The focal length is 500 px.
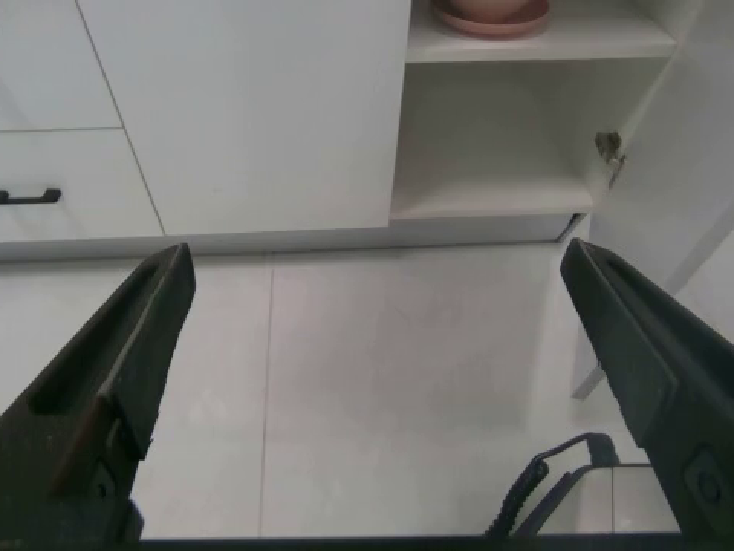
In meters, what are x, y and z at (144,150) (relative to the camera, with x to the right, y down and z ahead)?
(-0.324, -0.182, 0.723)

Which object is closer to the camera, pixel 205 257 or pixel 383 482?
pixel 383 482

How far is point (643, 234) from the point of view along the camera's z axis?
2.658 feet

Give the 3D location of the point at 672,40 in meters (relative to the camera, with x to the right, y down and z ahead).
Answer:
(0.417, -0.321, 0.703)

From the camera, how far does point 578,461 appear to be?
73.5 cm

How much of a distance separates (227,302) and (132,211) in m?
0.220

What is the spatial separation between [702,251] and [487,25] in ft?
1.394

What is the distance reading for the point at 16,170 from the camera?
731 mm

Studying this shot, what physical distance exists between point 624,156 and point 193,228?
28.14 inches

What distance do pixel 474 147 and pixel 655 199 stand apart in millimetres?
346

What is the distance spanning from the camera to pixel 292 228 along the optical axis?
34.02 inches

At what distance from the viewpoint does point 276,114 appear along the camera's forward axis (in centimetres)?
69.8

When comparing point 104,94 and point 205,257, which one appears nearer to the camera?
point 104,94

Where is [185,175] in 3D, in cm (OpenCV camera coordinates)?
(-27.7, -15.3, 76.2)

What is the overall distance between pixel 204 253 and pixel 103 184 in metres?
0.234

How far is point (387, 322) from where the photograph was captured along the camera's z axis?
88.7 cm

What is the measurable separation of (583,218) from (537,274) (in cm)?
13.9

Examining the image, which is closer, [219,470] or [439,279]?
[219,470]

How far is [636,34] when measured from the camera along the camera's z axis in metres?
0.725

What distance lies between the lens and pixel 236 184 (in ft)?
2.569

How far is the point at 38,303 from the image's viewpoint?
2.876ft
